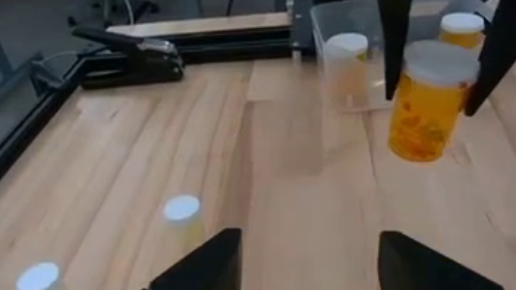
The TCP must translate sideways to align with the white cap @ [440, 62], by 8 centimetres to the right.
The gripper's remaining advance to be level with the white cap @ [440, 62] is 18 centimetres.
